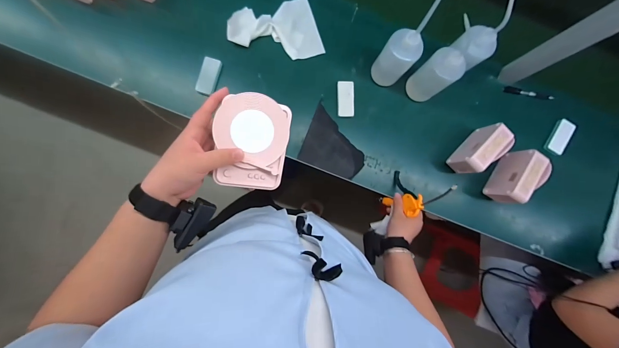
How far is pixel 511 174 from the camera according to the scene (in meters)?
0.616

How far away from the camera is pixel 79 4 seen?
2.092 ft

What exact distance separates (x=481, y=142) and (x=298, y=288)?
577 mm

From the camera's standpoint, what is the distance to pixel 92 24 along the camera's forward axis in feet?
2.165

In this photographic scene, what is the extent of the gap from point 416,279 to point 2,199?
6.496ft

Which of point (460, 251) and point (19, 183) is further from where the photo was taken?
point (19, 183)

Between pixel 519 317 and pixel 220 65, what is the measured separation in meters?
1.106

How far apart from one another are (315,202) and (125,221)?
0.979 m

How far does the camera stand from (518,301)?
781 mm

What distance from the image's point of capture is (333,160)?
2.209ft

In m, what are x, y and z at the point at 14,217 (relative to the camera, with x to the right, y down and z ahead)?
(-1.566, 0.231, 1.387)

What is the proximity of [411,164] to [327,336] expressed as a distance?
0.554 meters

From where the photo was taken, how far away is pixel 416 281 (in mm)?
500

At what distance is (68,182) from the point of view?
155.3 cm

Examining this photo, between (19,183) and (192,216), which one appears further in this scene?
(19,183)

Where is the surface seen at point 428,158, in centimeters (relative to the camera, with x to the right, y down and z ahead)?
(31.5, -4.2, 69.1)

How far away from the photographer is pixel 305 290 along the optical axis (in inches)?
9.76

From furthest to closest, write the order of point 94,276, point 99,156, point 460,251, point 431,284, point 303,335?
1. point 99,156
2. point 431,284
3. point 460,251
4. point 94,276
5. point 303,335

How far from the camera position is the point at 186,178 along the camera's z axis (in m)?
0.337

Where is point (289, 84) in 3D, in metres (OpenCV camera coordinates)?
(-0.051, -0.230, 0.669)

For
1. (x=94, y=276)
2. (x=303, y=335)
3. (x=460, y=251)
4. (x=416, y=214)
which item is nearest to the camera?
(x=303, y=335)

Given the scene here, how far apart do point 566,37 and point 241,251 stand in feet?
2.494

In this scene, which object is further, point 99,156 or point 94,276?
point 99,156
